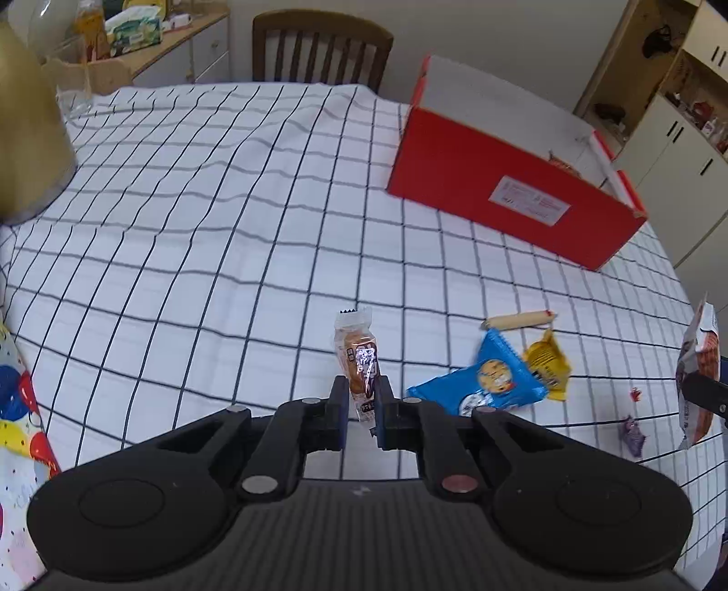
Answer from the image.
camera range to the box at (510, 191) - 300 mm.
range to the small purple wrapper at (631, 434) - 239 mm.
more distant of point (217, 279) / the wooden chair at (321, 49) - The wooden chair at (321, 49).
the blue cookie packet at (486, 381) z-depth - 220 mm.
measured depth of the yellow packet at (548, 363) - 235 mm.
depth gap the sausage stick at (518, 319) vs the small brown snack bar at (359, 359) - 136 mm.
